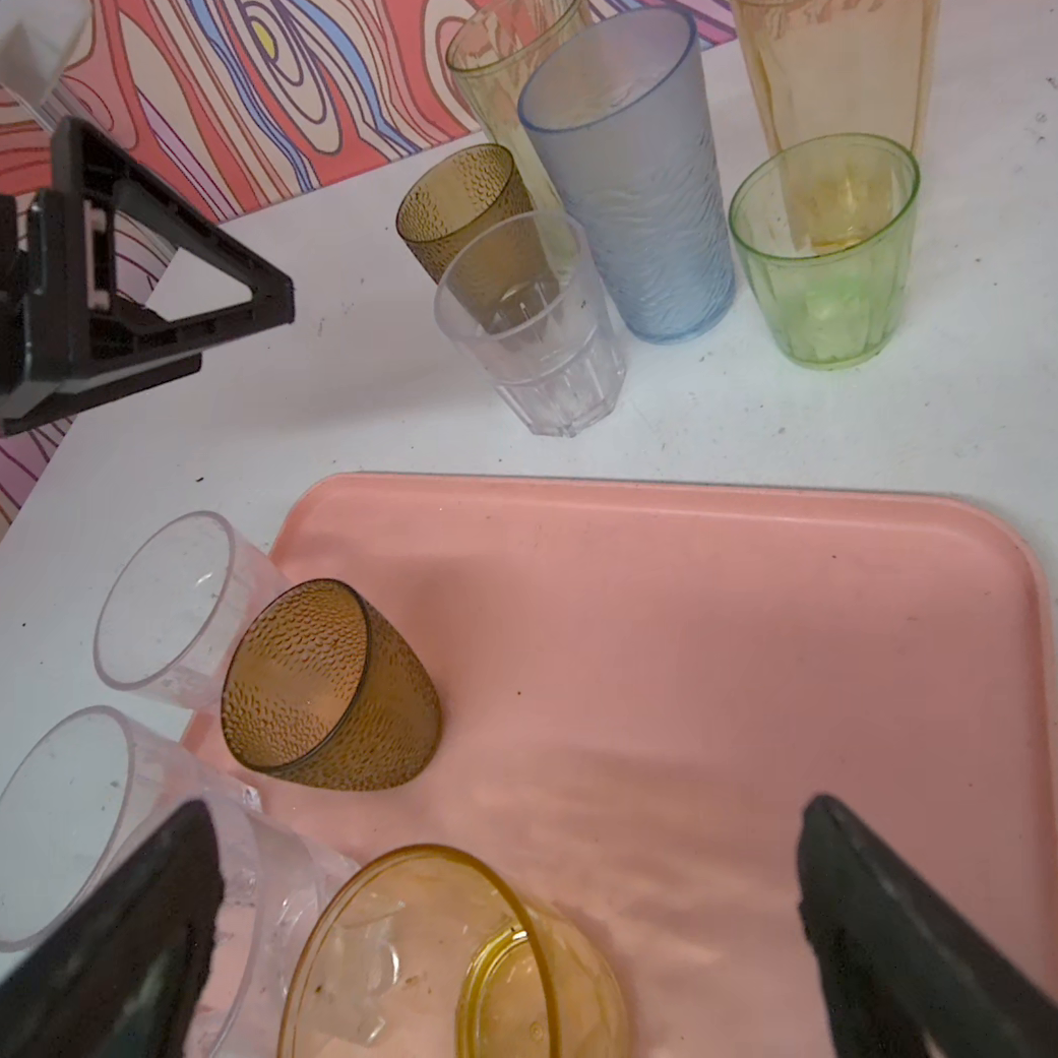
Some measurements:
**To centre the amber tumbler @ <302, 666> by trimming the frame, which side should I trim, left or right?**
Right.

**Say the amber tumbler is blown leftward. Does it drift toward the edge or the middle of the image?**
The edge.

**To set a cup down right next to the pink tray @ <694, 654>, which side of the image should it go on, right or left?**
Right.

